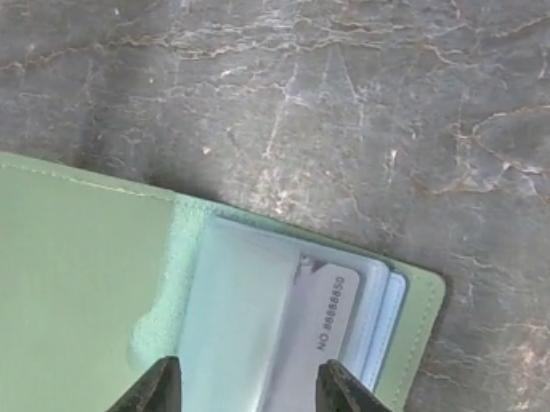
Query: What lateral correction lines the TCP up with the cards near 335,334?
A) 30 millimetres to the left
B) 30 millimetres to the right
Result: B
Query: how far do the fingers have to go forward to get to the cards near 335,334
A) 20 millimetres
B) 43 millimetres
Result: B
